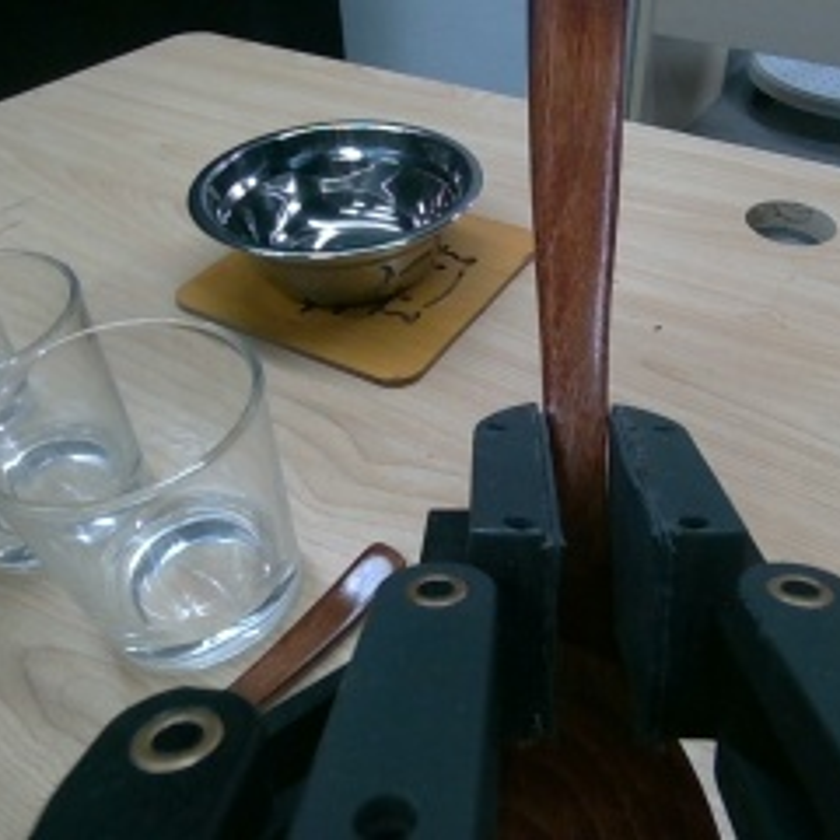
Prompt: To grasp the bowl, what opening width is needed in meters? Leave out the unit.
Response: 0.119

Prompt: Along the viewing direction, how far away is the bowl in meters? Leave out the unit.
Response: 0.389

Prompt: Report the depth value at the wooden coaster near (383,341). Give it in meters. Leave out the unit.
Response: 0.340

